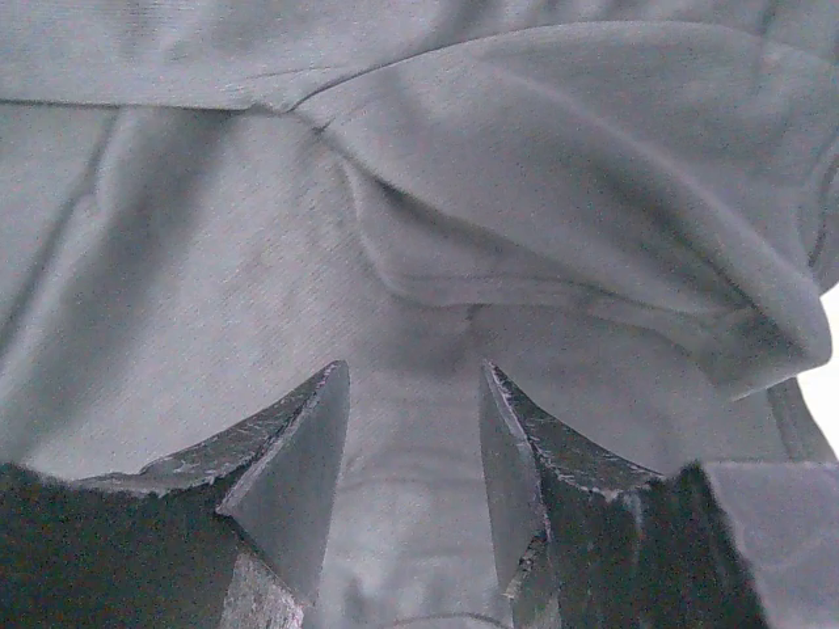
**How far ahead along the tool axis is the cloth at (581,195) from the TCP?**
About 0.06 meters

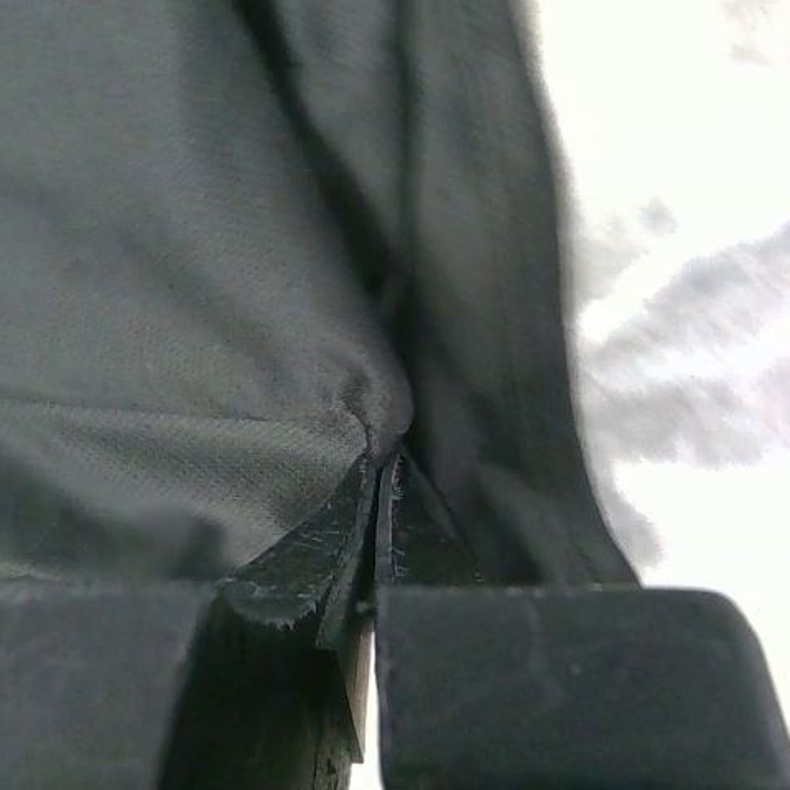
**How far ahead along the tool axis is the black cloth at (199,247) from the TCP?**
About 0.03 meters

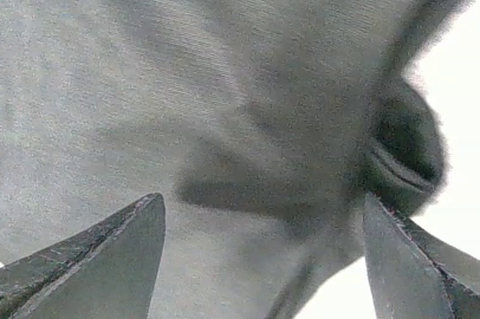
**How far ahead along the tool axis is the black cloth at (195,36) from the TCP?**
About 0.03 meters

